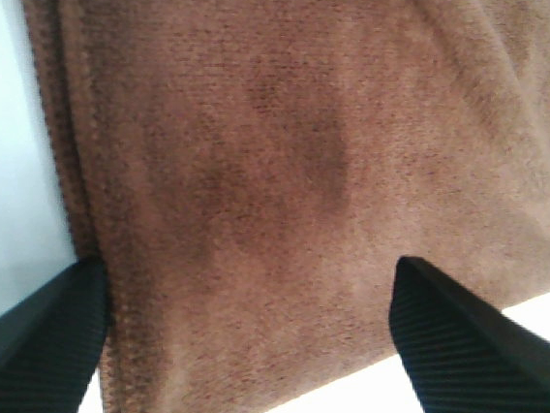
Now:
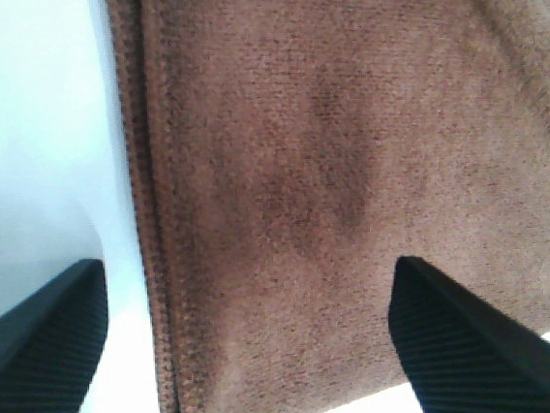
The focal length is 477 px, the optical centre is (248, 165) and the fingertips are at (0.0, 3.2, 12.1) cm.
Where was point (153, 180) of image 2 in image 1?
[82, 179]
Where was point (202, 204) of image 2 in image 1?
[138, 202]
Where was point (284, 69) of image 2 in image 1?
[217, 60]
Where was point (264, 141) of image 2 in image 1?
[200, 135]
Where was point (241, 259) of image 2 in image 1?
[182, 258]
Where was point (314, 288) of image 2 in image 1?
[258, 283]
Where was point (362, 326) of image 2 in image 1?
[308, 318]
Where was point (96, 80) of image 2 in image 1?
[11, 74]
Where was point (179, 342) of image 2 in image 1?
[120, 346]
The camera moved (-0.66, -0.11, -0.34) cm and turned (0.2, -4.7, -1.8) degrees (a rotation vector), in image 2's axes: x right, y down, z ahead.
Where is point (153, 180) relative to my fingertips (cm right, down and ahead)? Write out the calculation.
In image 1: (82, 179)
Lens distortion: small
Without the rotation = (82, 179) rotated by (-0.2, 4.7, 1.8) degrees = (124, 176)
Shift in x = 124 - 153 = -29 px
Pixels from centre = 124 - 248 = -124 px
Depth = (focal length * move right - pixels from centre * move ahead) / shift = (477 * (-0.66) - (-124) * (-0.34)) / (-29) = (-314.82 - 42.16) / (-29) = -356.98 / (-29) = 12.3 cm
Right of the camera = (x - centre x) * depth / focal length = (153 - 248) * 12.3 / 477 = -2.4 cm
Down from the camera = (y - centre y) * depth / focal length = (180 - 165) * 12.3 / 477 = 0.4 cm
From the fingertips = (right, down, depth) - fingertips = (-2.4, 0.4, 12.3) - (0.0, 3.2, 12.1) = (-2.4, -2.8, 0.2) cm
Between the fingers? no
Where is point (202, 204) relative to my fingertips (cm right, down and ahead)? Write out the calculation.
In image 1: (138, 202)
Lens distortion: small
Without the rotation = (138, 202) rotated by (-0.2, 4.7, 1.8) degrees = (177, 200)
Shift in x = 177 - 202 = -25 px
Pixels from centre = 177 - 248 = -71 px
Depth = (focal length * move right - pixels from centre * move ahead) / shift = (477 * (-0.66) - (-71) * (-0.34)) / (-25) = (-314.82 - 24.14) / (-25) = -338.96 / (-25) = 13.6 cm
Right of the camera = (x - centre x) * depth / focal length = (202 - 248) * 13.6 / 477 = -1.3 cm
Down from the camera = (y - centre y) * depth / focal length = (204 - 165) * 13.6 / 477 = 1.1 cm
From the fingertips = (right, down, depth) - fingertips = (-1.3, 1.1, 13.6) - (0.0, 3.2, 12.1) = (-1.3, -2.1, 1.5) cm
Between the fingers? no
